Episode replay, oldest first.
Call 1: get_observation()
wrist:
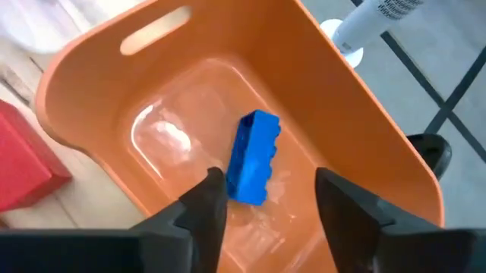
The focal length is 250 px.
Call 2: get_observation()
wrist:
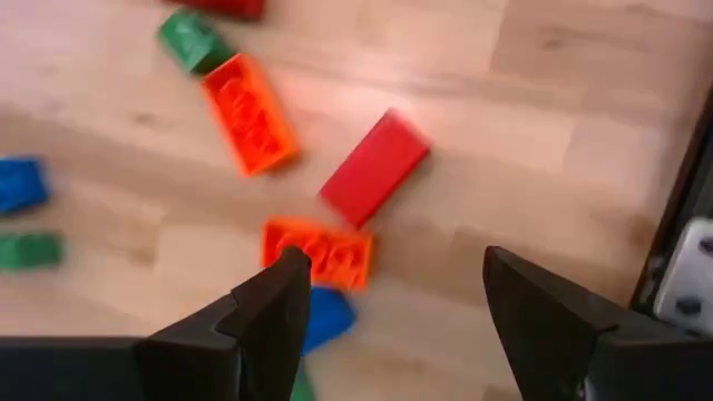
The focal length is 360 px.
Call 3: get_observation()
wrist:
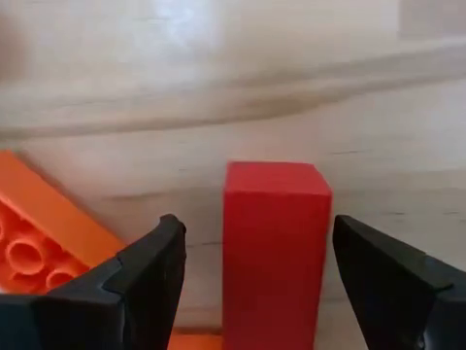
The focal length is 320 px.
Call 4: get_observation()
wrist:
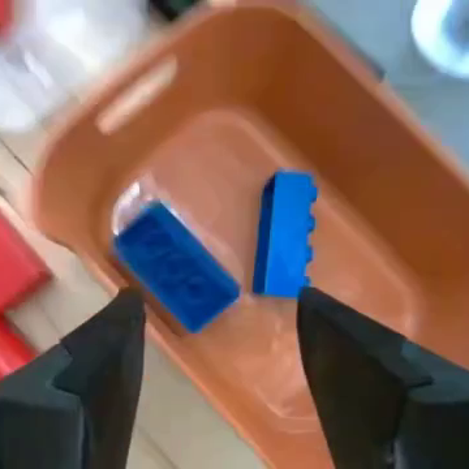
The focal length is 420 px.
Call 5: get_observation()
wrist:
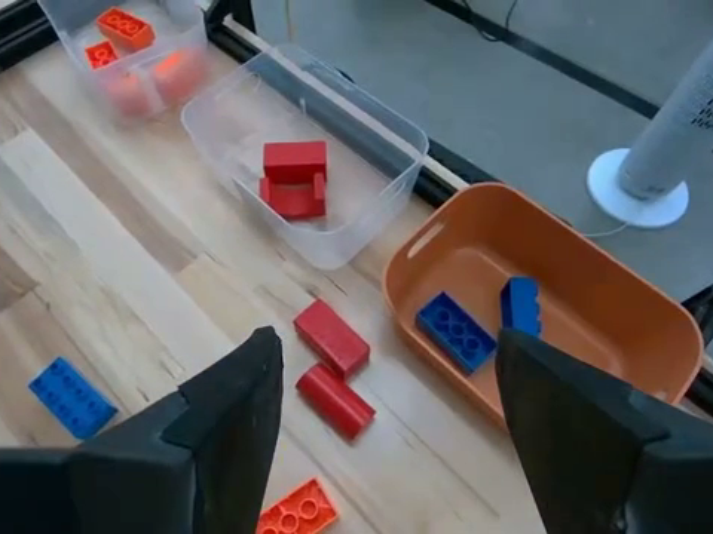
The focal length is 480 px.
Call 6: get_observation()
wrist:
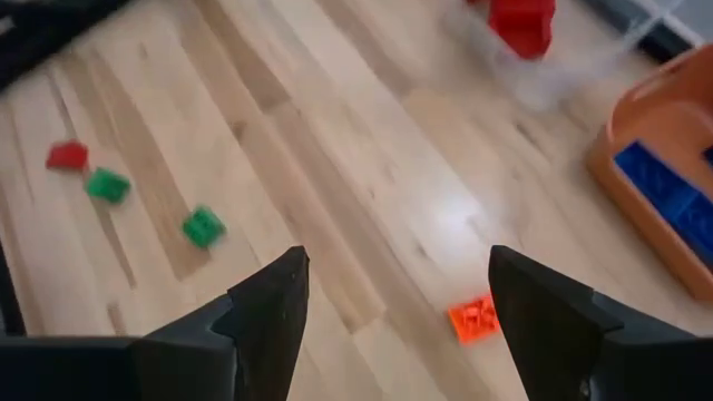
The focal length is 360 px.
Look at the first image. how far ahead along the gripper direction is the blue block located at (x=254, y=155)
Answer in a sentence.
The remaining forward travel before the fingers are even with the blue block located at (x=254, y=155) is 6.2 centimetres.
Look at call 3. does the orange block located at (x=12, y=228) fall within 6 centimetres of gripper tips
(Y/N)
N.
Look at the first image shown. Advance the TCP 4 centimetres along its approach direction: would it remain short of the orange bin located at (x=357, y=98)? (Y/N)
Y.
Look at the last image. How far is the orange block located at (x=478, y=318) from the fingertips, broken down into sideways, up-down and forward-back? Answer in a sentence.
The arm brings its fingertips to the orange block located at (x=478, y=318) by translating the gripper 8.8 centimetres right, 14.3 centimetres down and 15.6 centimetres forward.
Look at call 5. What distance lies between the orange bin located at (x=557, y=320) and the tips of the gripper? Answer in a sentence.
The straight-line distance between the gripper tips and the orange bin located at (x=557, y=320) is 34.9 centimetres.
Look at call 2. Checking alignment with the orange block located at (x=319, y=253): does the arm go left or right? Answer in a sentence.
The orange block located at (x=319, y=253) lies to the gripper's left.
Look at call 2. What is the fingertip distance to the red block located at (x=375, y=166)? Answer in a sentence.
The red block located at (x=375, y=166) sits 8.9 centimetres from the gripper's fingertips.
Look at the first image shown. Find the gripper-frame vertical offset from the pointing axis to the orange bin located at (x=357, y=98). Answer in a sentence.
From the hand camera's perspective, the orange bin located at (x=357, y=98) is offset from the gripper centerline by 2.4 centimetres up.
